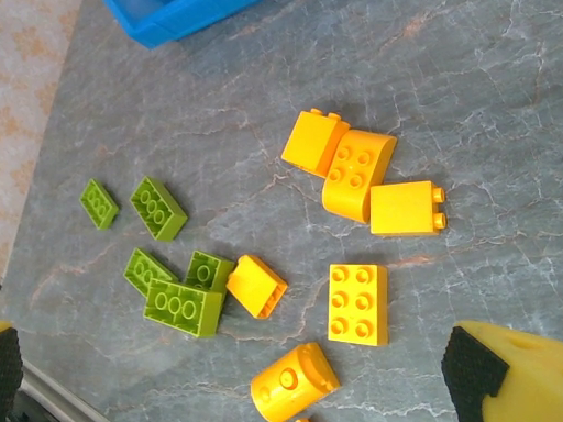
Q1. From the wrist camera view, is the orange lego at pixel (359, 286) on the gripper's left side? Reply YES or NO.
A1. NO

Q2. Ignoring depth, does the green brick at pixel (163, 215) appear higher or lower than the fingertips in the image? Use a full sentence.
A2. The green brick at pixel (163, 215) is higher in the image.

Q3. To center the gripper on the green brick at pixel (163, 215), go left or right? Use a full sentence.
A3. Horizontally, the green brick at pixel (163, 215) is offset from the gripper to the left.

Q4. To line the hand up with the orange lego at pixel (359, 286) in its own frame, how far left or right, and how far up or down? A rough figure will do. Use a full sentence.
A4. Aligning the claw with the orange lego at pixel (359, 286) in the gripper's own frame takes 3 inches to the right and 4 inches down.

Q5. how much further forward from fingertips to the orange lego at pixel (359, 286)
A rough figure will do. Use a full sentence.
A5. To be level with the orange lego at pixel (359, 286), the gripper must still advance 6 inches.

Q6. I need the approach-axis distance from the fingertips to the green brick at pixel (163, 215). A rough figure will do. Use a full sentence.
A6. Along the gripper's pointing direction, the green brick at pixel (163, 215) lies ahead of the fingertips by 11 inches.

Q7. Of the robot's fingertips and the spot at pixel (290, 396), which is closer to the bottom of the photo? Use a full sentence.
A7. The spot at pixel (290, 396) is nearer the bottom of the photo than the robot's fingertips.

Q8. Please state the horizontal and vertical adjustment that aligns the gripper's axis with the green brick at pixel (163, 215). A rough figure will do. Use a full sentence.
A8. To line the gripper up with the green brick at pixel (163, 215) in its own frame, it should move 2 inches to the left and 5 inches down.

